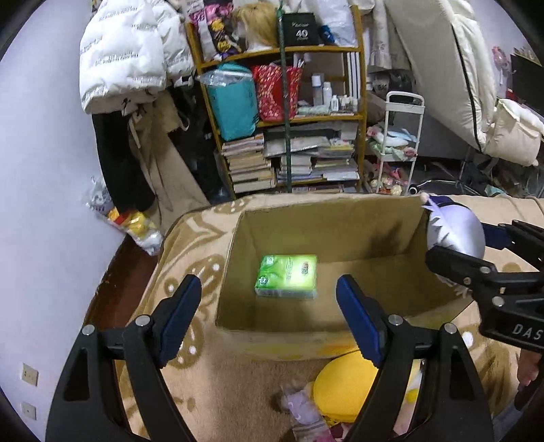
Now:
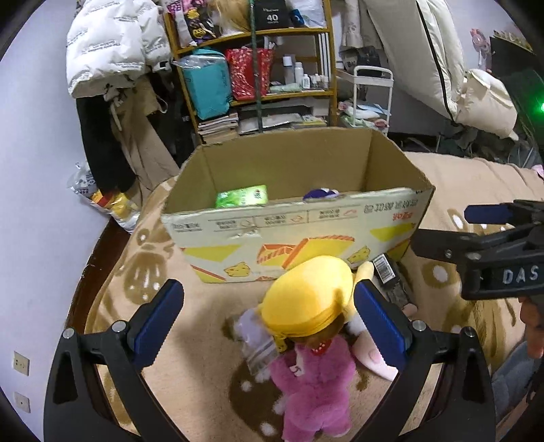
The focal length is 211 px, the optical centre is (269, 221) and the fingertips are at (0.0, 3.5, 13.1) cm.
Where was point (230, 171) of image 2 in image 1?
[274, 238]
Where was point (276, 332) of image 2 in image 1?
[331, 418]
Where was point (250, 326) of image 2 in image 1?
[301, 408]
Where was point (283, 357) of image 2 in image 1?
[330, 431]
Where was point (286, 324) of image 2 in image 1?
[341, 413]
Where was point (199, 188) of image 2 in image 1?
[244, 259]
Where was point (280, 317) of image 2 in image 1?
[335, 407]
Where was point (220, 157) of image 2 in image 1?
[265, 224]
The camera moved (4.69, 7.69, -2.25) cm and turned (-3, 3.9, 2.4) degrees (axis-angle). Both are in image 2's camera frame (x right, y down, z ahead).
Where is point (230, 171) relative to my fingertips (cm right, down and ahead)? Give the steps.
Same point in image 1: (274, 238)
Lens distortion: small
Corrected for the turn = (274, 238) rotated by (3, -3.9, -2.4) degrees = (260, 227)
Disparity in y = 227 - 171 = 56 px
Pixels from centre = 227 - 221 = 6 px
Depth = (focal length * move down - pixels from centre * move ahead) / disparity = (211 * 7.69 - 6 * (-2.25)) / 56 = (1622.59 - (-13.5)) / 56 = 1636.09 / 56 = 29.2 cm
Right of the camera ≈ -5.6 cm
Down from the camera ≈ -7.2 cm
Offset = (right, down, depth) - fingertips = (-5.6, -7.2, 29.2) - (0.0, 3.5, 13.1) = (-5.6, -10.7, 16.1) cm
Between the fingers? no
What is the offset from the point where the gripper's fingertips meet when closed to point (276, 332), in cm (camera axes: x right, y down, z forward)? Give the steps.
Same point in image 1: (331, 418)
Lens distortion: too large to triangulate
Depth by eye ≈ 15.2 cm
Right of the camera ≈ 0.6 cm
Down from the camera ≈ 8.8 cm
Offset = (right, down, depth) - fingertips = (0.6, 8.8, 15.2) - (0.0, 3.5, 13.1) = (0.6, 5.3, 2.1) cm
Between the fingers? no
